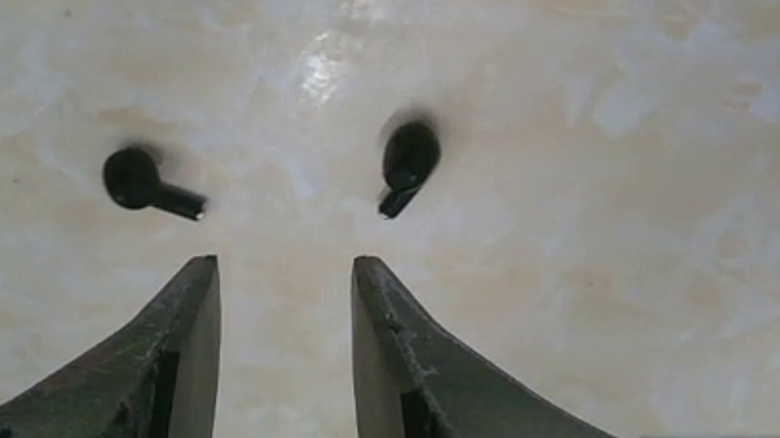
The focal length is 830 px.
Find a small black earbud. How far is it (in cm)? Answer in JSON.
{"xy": [136, 188], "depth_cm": 22.0}
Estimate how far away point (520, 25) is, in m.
0.20
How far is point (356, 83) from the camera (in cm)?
21.4
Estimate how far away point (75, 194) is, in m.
0.24
